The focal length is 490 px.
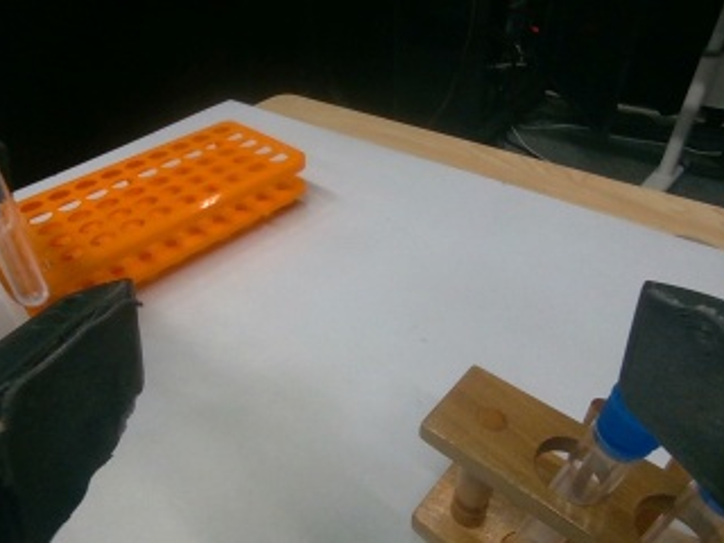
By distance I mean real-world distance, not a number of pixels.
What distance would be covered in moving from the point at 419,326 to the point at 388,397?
0.194ft

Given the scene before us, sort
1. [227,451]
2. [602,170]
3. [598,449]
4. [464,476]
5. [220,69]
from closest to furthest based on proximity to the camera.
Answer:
1. [598,449]
2. [464,476]
3. [227,451]
4. [220,69]
5. [602,170]

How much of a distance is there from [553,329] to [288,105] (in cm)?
50.9

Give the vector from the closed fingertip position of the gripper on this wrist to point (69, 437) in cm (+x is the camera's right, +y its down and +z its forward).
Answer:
(-4.0, 1.6, -5.0)

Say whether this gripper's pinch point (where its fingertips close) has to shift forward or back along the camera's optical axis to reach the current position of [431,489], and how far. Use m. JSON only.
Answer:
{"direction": "forward", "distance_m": 0.111}

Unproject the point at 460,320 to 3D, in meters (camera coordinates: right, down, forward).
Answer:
(0.064, 0.032, 0.327)

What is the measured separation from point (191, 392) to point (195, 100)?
1231mm

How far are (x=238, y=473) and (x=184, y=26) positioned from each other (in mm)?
1281

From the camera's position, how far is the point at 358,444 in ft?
0.851

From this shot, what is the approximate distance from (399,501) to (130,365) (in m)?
0.193

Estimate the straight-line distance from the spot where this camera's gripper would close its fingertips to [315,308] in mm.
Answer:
231

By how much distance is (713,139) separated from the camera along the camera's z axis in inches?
71.59

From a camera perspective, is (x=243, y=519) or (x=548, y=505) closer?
(x=548, y=505)

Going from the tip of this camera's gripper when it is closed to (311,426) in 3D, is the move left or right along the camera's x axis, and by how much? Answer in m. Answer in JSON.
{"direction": "left", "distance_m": 0.029}

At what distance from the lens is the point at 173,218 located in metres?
0.351

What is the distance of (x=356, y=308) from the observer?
0.339 metres

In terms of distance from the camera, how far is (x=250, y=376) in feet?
0.969

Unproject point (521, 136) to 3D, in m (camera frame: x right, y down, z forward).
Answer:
(0.615, -0.523, 1.950)

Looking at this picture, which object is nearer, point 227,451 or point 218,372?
point 227,451

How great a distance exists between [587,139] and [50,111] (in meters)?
1.770

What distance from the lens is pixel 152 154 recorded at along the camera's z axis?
432mm

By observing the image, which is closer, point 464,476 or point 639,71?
point 464,476

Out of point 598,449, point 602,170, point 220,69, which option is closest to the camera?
point 598,449

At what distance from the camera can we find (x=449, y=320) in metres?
0.327

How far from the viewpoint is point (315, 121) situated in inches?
25.04

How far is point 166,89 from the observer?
1.236m

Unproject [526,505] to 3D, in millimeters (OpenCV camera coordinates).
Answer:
(50, 72, 154)
